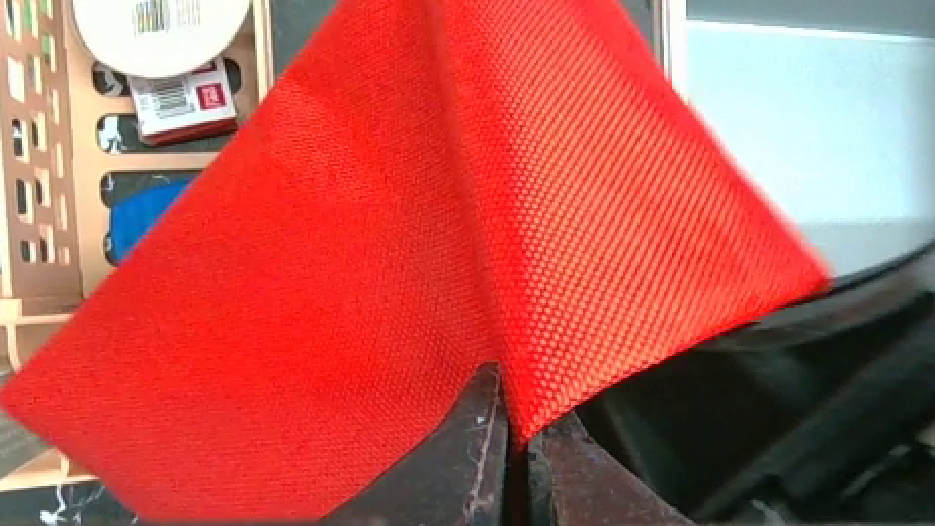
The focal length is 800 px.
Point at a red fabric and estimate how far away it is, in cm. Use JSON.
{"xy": [472, 183], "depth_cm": 14.9}
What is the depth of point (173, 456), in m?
0.166
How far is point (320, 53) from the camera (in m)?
0.180
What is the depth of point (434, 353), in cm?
15.4
